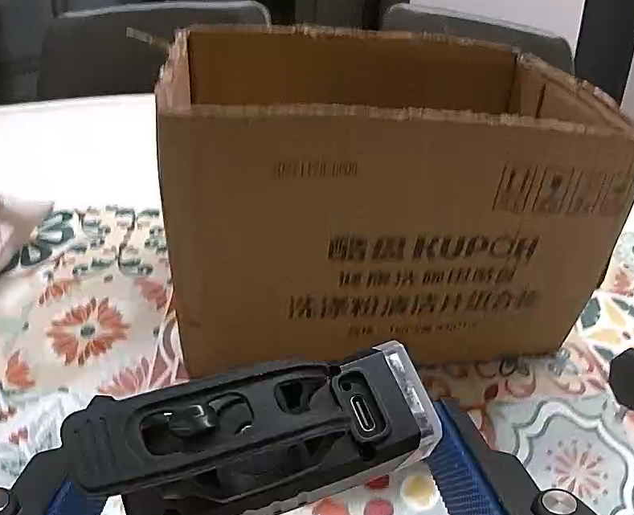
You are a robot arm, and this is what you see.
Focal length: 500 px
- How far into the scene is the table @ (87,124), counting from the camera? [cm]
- 52.8 cm
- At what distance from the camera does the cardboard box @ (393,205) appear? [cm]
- 19.9 cm
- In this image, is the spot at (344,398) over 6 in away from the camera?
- No
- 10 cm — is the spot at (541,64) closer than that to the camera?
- No
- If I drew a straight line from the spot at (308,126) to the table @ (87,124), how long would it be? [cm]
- 45.8 cm
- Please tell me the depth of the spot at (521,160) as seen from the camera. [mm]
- 193 mm
